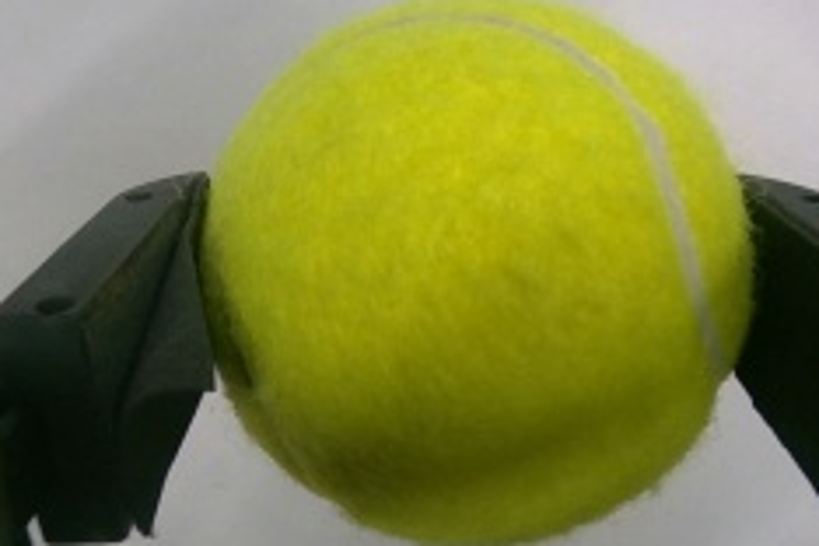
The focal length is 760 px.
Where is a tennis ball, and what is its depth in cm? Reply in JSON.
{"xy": [477, 257], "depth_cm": 7.9}
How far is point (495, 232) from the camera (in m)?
0.08
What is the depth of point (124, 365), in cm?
8.1
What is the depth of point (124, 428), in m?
0.08
